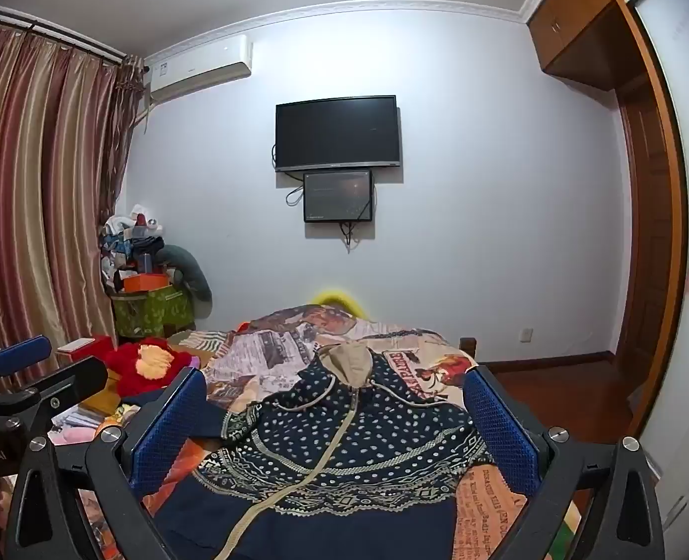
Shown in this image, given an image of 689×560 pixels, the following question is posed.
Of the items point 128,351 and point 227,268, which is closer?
point 128,351

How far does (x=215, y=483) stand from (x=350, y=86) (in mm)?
1970

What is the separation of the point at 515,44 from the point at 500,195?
1.167 metres

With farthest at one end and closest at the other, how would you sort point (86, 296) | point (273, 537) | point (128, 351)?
1. point (86, 296)
2. point (128, 351)
3. point (273, 537)

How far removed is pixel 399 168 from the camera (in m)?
1.677

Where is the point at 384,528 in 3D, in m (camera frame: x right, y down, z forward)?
(0.045, 0.259, 0.241)

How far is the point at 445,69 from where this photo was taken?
151.9 cm

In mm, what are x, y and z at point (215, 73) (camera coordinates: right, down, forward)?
(-871, -1418, 1608)

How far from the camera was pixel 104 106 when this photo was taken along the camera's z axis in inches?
57.79

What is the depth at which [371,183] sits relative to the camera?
1.647 meters

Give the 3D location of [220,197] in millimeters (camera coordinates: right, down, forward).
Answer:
(-807, -539, 1844)

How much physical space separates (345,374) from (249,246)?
1.410 m

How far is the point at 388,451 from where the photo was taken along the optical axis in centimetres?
45.6

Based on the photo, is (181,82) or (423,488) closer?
(423,488)

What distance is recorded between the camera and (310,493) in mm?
341

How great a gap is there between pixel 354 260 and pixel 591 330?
1.810 m

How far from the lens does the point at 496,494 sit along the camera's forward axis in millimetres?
304

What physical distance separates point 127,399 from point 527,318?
2.069 meters

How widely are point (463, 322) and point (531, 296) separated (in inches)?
19.64

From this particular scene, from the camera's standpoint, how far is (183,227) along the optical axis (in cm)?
191.1

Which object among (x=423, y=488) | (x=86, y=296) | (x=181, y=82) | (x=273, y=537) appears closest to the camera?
(x=273, y=537)

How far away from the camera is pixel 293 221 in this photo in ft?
5.955
